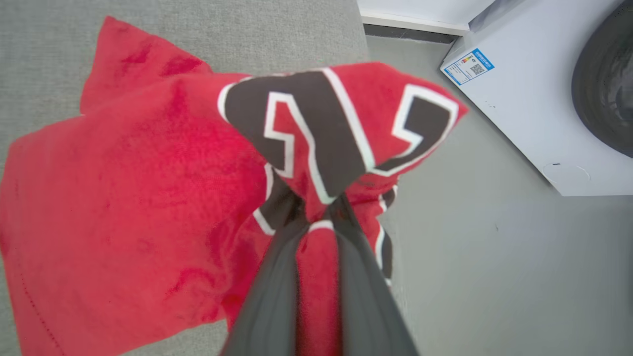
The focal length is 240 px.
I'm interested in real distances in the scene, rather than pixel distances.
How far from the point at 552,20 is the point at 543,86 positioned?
191 mm

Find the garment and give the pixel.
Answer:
[123,197]

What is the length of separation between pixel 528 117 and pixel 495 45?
282 mm

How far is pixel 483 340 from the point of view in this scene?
67.8cm

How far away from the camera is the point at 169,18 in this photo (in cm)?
16.7

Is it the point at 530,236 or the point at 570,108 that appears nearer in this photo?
the point at 570,108

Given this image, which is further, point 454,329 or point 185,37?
point 454,329

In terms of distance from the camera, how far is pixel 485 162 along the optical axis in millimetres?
819

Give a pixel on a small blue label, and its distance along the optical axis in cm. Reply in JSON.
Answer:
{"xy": [467, 66], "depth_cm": 71.7}

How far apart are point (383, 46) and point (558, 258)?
95.6 cm

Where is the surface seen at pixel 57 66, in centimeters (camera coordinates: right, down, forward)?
(-15.8, -6.7, 13.9)

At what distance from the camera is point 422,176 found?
687mm

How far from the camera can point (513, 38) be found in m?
0.59

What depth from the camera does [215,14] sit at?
18.0 centimetres

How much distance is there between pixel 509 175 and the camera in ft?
2.74

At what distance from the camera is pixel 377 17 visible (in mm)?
581

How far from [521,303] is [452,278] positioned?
293mm

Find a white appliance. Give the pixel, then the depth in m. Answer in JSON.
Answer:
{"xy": [533, 99], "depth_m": 0.683}

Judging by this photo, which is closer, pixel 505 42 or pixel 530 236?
pixel 505 42

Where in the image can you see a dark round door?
(608, 78)

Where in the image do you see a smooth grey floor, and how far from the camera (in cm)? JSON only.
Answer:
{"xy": [494, 271], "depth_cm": 73.2}

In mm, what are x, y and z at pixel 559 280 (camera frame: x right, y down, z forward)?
(855, 368, 797)
